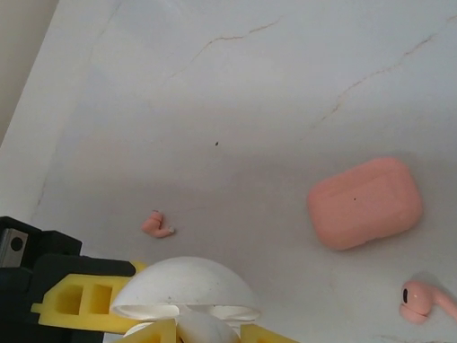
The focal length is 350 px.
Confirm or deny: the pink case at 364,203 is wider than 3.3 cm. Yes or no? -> Yes.
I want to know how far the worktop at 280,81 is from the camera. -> 27.7 cm.
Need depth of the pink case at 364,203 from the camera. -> 19.6 cm.
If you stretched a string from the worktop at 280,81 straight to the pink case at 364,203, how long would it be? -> 13.1 cm.
